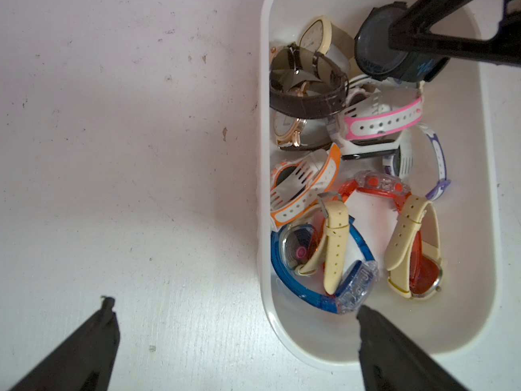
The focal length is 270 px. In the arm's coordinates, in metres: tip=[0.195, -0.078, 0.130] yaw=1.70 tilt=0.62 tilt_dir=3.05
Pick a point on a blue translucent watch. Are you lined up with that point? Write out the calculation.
Blue translucent watch: pixel (290, 241)
Going straight down, the gripper lands at: (211, 263)
Error right in the picture ~ 0.061 m
Error up in the picture ~ 0.015 m
Picture right, in the arm's axes = (cos(yaw), sin(yaw)) = (cos(1.70), sin(1.70)) = (-0.129, 0.992)
Picture up, in the arm's axes = (-sin(yaw), cos(yaw)) = (-0.992, -0.129)
Move = error right * picture right + error up * picture up = 0.061 * (-0.129, 0.992) + 0.015 * (-0.992, -0.129) = (-0.023, 0.059) m
New position = tip + move = (0.195, -0.078) + (-0.023, 0.059) = (0.172, -0.019) m
Distance to move = sqrt((-0.023)**2 + 0.059**2) = 0.063 m
Lined up (within 0.02 m)? 0.063 >= 0.02, so no
